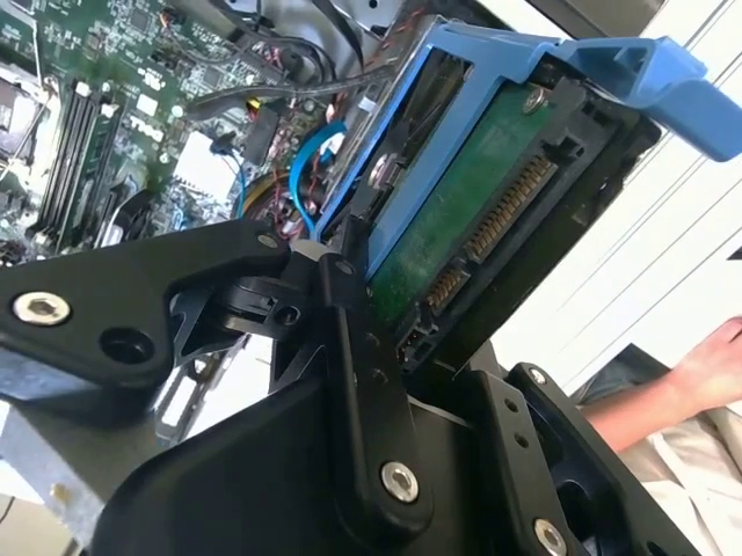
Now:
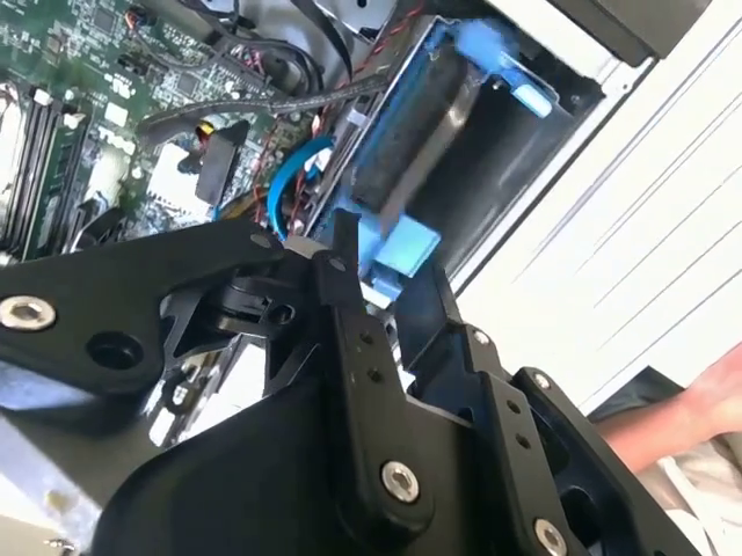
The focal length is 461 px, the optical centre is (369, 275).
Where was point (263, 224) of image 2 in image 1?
[281, 204]
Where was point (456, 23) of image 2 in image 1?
[455, 21]
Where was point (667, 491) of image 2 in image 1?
[655, 464]
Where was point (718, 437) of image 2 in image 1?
[704, 414]
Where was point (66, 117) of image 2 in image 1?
[104, 107]
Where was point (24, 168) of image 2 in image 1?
[62, 154]
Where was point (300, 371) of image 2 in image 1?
on the gripper
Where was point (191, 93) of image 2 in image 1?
[216, 85]
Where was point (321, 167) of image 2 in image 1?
[334, 150]
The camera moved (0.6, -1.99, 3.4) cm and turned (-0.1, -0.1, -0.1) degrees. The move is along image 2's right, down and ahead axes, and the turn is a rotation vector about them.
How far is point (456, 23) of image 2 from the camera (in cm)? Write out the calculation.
Match in image 1: (455, 21)
Lens distortion: small
Without the rotation = (455, 21) rotated by (0.1, 0.1, 0.1) degrees = (456, 20)
Parallax in y = 20 - 23 = -3 px, too small to triangulate
Estimated depth ≈ 17.0 cm
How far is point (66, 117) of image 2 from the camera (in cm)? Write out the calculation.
Match in image 1: (104, 107)
Lens distortion: small
Without the rotation = (104, 107) rotated by (0.1, 0.1, 0.1) degrees = (105, 106)
Parallax in x = 105 - 66 = 39 px
Pixels from centre = 105 - 369 = -264 px
Depth = (focal length * move right - pixels from centre * move ahead) / parallax = (461 * 0.6 - (-264) * 3.4) / 39 = (276.6 - (-897.6)) / 39 = 1174.2 / 39 = 30.1 cm
